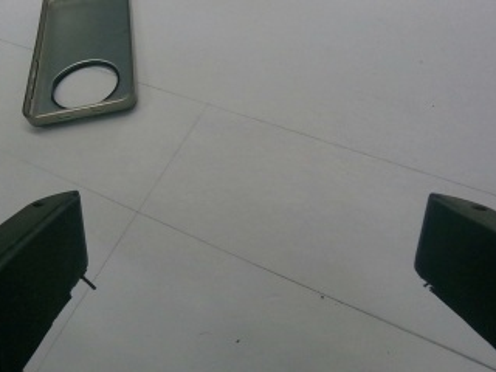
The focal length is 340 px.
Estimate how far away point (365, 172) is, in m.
0.204
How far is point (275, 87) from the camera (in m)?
0.244
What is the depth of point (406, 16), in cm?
27.1
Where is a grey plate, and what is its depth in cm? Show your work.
Location: (84, 27)
Edge pixels: (33, 62), (132, 62)
Size in pixels = 132 - 33 = 99 px
Real size ≈ 8.4 cm
Distance from the camera = focal length × real size / size in pixels = 340 × 8.4 / 99 = 28.8 cm
